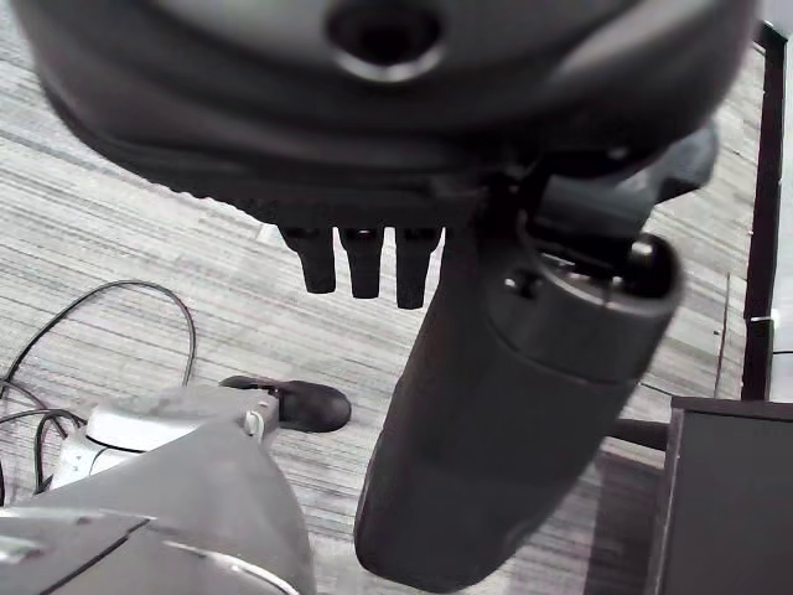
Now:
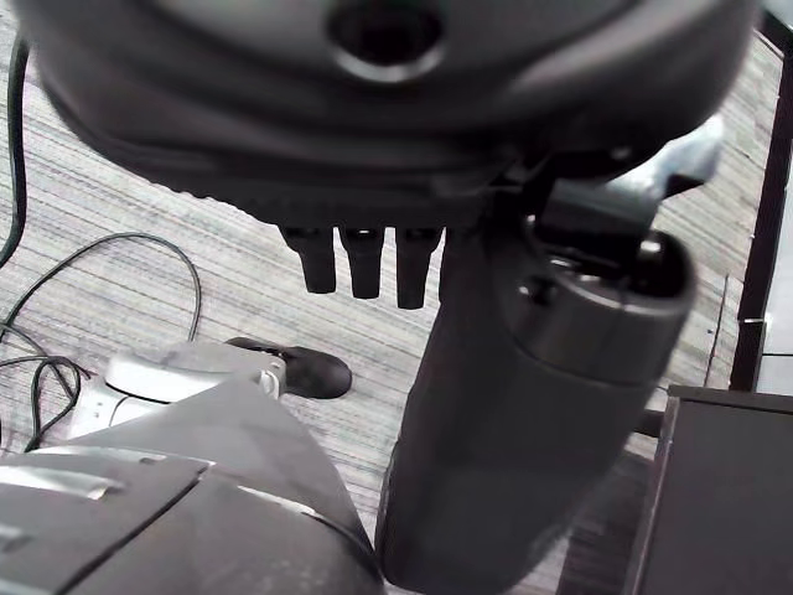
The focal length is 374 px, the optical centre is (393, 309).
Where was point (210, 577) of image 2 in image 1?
out of view
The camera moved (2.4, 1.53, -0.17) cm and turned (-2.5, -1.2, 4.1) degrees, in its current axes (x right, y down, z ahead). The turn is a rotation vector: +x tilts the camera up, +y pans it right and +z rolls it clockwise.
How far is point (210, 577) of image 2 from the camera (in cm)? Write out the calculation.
Same point in image 1: out of view, so can't triangulate
Depth by eye ~ 74.0 cm
